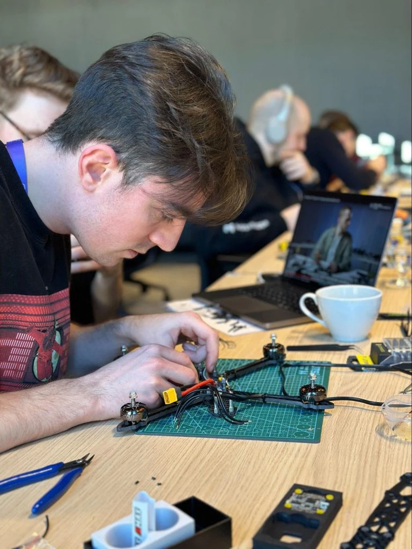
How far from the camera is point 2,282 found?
1128mm

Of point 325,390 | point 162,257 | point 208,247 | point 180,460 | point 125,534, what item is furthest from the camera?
point 162,257

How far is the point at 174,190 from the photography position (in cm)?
101

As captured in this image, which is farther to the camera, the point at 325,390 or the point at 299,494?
the point at 325,390

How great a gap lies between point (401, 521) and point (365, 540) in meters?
0.06

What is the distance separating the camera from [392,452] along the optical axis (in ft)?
2.88

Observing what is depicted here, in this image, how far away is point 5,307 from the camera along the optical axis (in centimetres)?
114

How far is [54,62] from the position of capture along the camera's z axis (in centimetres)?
173

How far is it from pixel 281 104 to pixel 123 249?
253cm

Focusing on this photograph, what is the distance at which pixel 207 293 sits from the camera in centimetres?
180

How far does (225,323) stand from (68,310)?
1.35 feet

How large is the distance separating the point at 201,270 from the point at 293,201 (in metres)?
0.79

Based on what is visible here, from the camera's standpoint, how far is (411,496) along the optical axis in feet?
2.51

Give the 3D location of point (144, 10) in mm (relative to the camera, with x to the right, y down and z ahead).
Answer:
(-626, -2689, 6562)

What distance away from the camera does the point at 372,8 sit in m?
6.14

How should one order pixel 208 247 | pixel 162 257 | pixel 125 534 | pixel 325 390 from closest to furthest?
pixel 125 534
pixel 325 390
pixel 208 247
pixel 162 257

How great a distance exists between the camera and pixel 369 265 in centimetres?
165

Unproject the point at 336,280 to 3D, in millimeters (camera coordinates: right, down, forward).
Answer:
(345, 15, 1706)

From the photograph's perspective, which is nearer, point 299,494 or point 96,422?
point 299,494

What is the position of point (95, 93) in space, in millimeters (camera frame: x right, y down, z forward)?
(-176, -288, 1024)

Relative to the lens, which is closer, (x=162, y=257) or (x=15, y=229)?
(x=15, y=229)

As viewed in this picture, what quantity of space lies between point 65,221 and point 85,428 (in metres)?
0.37

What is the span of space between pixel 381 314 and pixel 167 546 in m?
1.03
